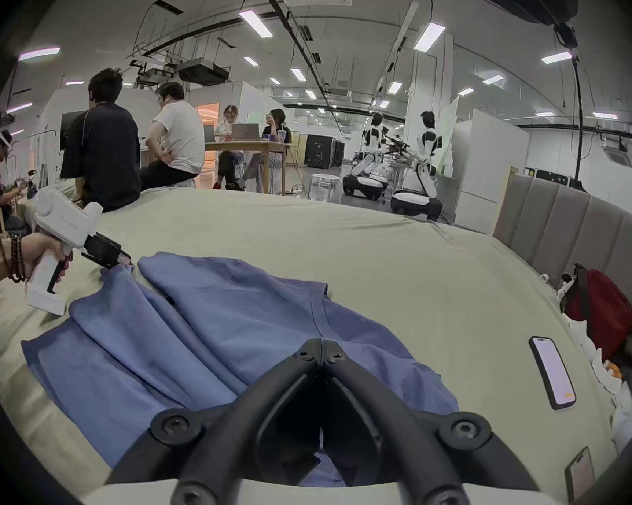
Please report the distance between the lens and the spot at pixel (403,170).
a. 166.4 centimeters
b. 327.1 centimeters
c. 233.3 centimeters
b
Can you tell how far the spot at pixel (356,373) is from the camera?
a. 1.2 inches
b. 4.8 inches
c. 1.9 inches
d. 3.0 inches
d
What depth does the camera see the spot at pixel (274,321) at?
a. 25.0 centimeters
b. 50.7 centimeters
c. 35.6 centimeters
a
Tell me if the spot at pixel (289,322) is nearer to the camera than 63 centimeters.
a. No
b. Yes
b
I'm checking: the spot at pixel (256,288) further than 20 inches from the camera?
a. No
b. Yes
a
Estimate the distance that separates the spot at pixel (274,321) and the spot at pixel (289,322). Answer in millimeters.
20 millimeters
